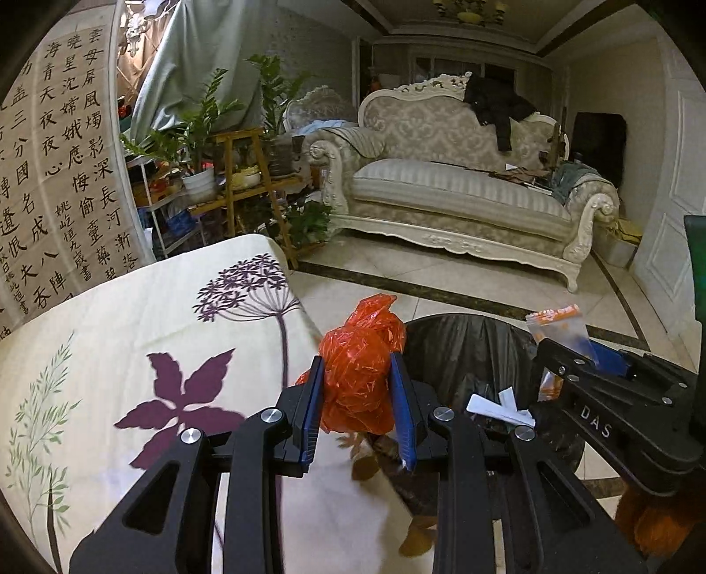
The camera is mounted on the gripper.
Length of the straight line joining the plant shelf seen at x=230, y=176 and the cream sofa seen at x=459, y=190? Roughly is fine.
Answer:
109cm
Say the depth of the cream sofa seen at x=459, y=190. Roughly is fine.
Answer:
124cm
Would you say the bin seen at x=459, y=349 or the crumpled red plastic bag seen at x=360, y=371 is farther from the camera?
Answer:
The bin
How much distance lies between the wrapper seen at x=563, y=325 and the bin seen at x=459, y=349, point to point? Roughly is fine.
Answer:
20cm
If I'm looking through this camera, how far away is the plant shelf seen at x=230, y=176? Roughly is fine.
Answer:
97cm
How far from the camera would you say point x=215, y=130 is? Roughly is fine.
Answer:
104cm
